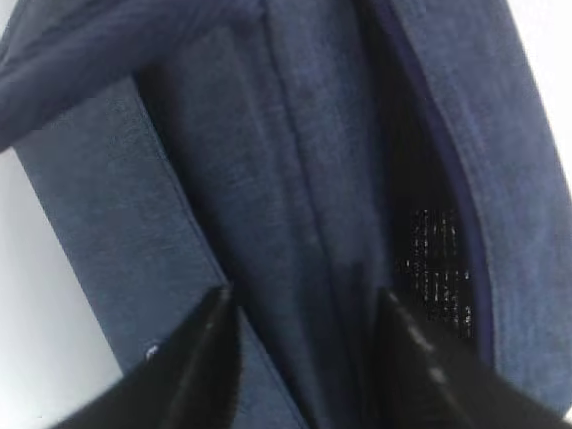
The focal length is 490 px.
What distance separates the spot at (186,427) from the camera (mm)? 72
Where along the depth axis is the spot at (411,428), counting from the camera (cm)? 8.8
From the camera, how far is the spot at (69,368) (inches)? 10.3
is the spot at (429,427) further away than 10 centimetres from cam no
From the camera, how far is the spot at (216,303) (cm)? 10.5
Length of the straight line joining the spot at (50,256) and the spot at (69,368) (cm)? 5.8
